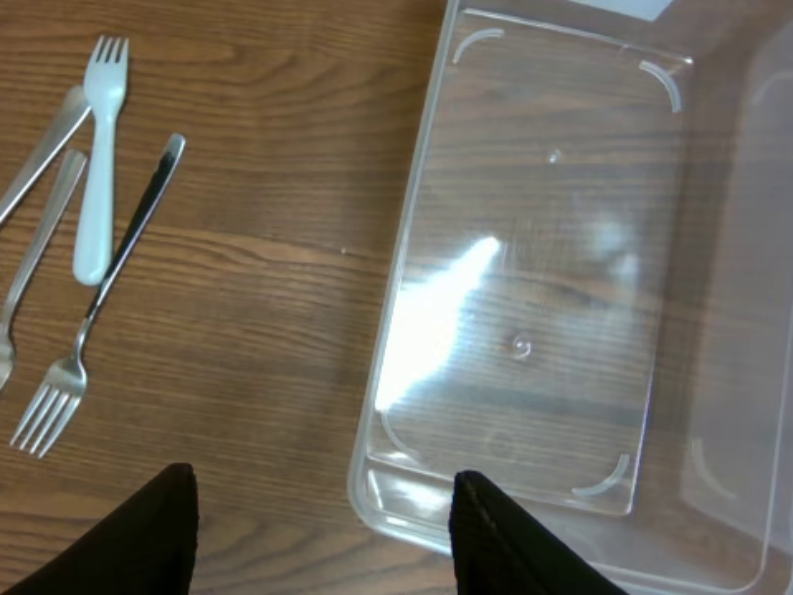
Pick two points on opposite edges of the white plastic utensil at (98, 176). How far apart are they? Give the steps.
True span ≈ 15.7 cm
Edge pixels: (91, 285), (108, 37)
Span in the image = √((108 - 91)² + (285 - 37)²) = 249 px
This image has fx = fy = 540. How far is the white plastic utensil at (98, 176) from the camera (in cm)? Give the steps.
Depth = focal length × true span / span in the image = 540 × 15.7 / 249 = 34.0 cm
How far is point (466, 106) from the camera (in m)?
0.336
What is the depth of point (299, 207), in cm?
32.5
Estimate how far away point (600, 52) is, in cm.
34.2
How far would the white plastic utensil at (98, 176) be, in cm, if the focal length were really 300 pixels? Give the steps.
Depth = focal length × true span / span in the image = 300 × 15.7 / 249 = 18.9 cm
